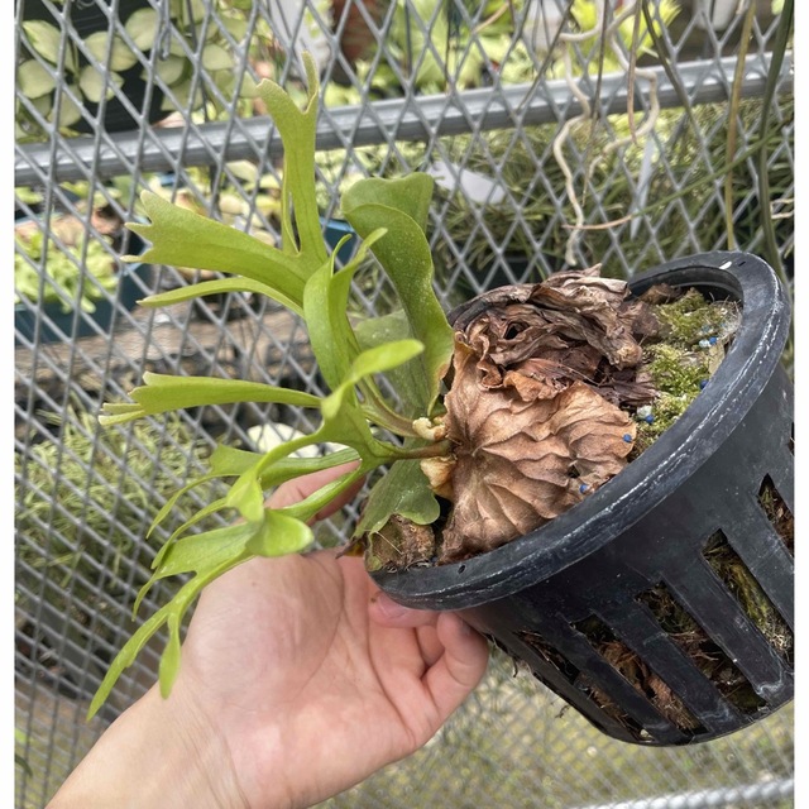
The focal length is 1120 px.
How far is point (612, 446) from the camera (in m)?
0.355
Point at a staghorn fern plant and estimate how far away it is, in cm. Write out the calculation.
Pixel: (454, 386)
Opposite edges: (105, 406), (717, 350)
Apparent span = sqrt((717 - 105)^2 + (406 - 350)^2) = 615 px
True span ≈ 20.3 cm
Distance = focal length * true span / apparent span = 1120 * 20.3 / 615 = 37.0 cm
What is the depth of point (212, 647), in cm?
48.5
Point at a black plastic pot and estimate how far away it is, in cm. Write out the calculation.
Pixel: (659, 549)
Opposite edges: (571, 704), (788, 302)
Apparent span = sqrt((788 - 571)^2 + (704 - 302)^2) = 457 px
True span ≈ 14.5 cm
Distance = focal length * true span / apparent span = 1120 * 14.5 / 457 = 35.5 cm
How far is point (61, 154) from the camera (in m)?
0.484
